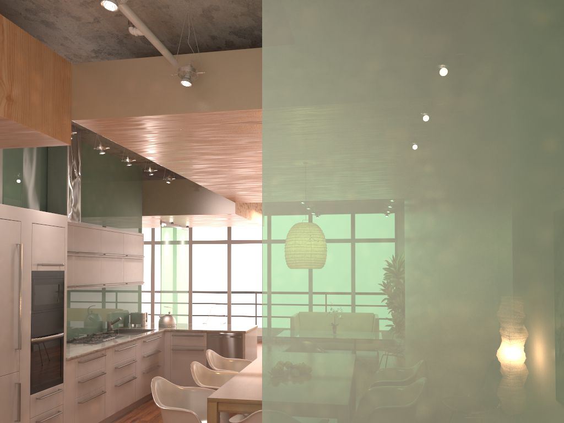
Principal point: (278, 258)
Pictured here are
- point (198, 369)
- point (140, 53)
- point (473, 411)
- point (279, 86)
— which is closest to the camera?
point (473, 411)

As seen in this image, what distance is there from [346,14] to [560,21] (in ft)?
2.67

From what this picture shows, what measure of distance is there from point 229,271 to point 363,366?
405 inches

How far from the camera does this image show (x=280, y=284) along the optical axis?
6.65ft

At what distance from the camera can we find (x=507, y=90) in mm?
1881

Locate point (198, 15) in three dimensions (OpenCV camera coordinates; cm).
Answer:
(-52, -157, 314)

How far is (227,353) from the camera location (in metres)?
6.80

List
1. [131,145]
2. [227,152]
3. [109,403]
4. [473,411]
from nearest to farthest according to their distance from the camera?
[473,411], [131,145], [227,152], [109,403]

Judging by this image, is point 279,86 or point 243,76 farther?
point 243,76

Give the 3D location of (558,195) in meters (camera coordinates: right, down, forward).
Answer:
(1.06, -0.24, 1.84)

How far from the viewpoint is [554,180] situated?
6.05 feet

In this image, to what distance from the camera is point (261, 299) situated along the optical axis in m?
12.0

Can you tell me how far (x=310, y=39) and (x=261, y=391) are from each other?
261 cm

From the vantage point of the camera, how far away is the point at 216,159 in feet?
15.1

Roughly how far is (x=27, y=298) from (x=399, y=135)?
356 cm

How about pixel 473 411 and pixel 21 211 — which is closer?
pixel 473 411

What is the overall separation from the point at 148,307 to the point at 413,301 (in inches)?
446

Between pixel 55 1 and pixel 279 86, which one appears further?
pixel 55 1

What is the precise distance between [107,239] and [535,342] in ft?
17.4

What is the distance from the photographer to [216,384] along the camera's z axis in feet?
15.9

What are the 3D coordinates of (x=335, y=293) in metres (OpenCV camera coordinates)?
(0.23, 0.14, 1.99)

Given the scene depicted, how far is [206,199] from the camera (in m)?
7.67

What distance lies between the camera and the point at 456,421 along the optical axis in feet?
6.19
